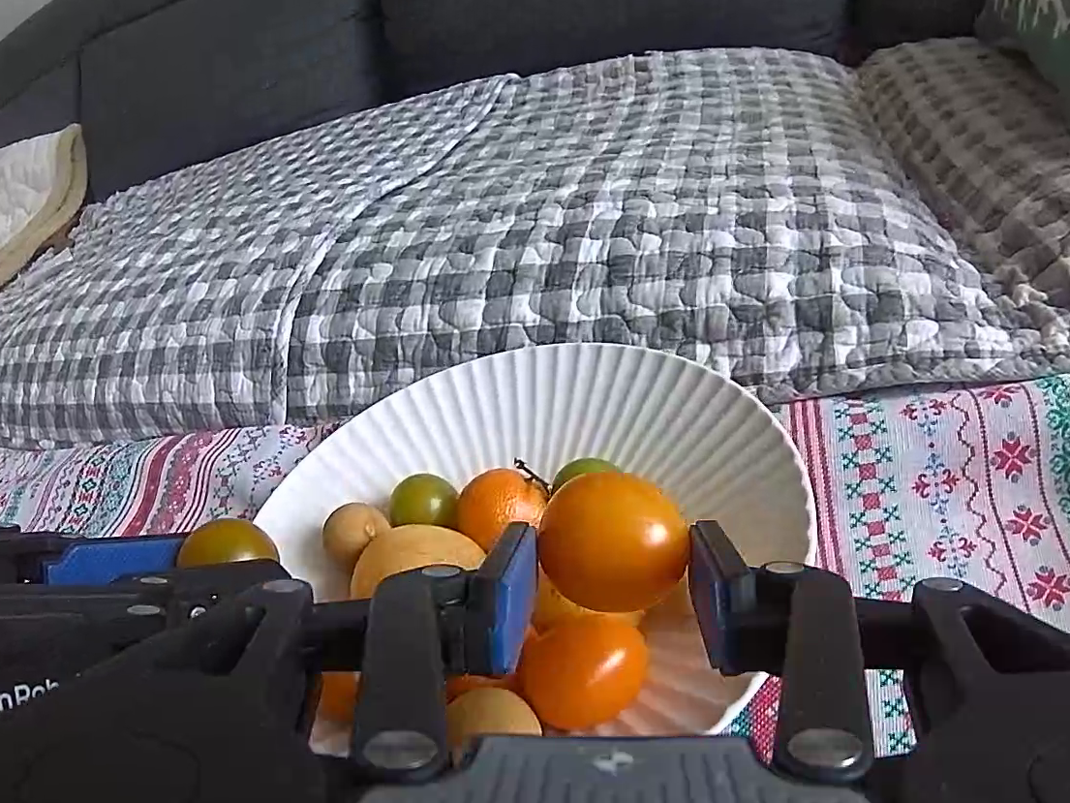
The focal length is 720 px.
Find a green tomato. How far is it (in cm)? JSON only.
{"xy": [228, 542], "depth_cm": 17.6}
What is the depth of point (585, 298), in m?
0.34
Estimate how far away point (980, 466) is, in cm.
24.3
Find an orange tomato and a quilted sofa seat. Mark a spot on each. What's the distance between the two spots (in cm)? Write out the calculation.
Orange tomato: at (615, 540), depth ≈ 13.7 cm
Quilted sofa seat: at (579, 237), depth ≈ 36.1 cm
Gap in the image plane ≈ 10.2 cm
Depth gap = 36.1 − 13.7 = 22.4 cm
Total distance = √(gap in the image plane² + depth gap²) = √(10.2² + 22.4²) = 24.6 cm
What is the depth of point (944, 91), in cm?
51.6
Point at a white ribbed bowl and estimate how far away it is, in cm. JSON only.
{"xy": [695, 421], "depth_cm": 27.1}
